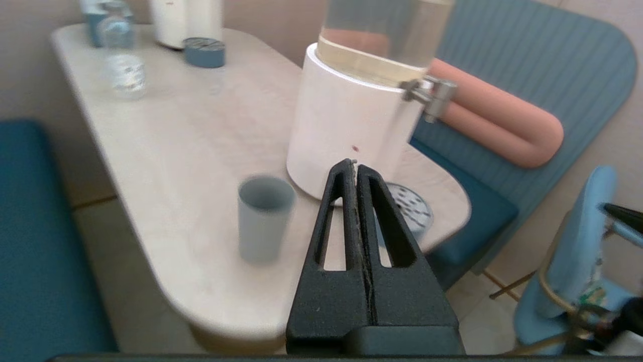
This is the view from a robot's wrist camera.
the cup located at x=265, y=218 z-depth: 0.413 meters
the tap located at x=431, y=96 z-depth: 0.478 meters
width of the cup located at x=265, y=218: 0.068 meters
